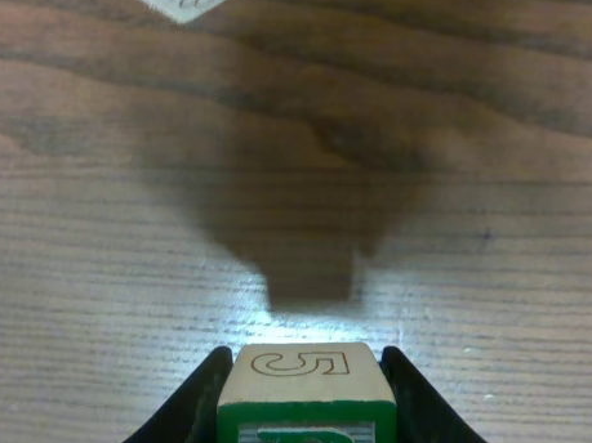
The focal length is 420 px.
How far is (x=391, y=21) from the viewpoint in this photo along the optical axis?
0.101 m

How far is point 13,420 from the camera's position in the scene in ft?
0.448

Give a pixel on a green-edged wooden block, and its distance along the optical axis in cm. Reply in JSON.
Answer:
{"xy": [308, 394], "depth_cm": 7.3}

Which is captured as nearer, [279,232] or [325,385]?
[325,385]

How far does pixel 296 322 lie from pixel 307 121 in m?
0.058

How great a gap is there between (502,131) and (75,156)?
0.370ft

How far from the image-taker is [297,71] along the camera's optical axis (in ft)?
0.345

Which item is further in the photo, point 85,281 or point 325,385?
point 85,281

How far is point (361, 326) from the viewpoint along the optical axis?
0.403ft

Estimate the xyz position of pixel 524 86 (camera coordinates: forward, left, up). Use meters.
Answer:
(0.104, -0.057, 0.034)

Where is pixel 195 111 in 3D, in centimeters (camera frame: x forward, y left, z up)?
(10.9, 2.6, 2.9)

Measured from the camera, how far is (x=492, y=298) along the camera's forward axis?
0.391ft

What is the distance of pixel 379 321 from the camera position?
0.401 feet

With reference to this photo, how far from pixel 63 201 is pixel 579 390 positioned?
0.533 ft

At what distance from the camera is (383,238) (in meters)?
0.116

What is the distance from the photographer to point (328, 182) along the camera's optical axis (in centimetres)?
11.2

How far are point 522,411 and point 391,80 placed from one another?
0.108m
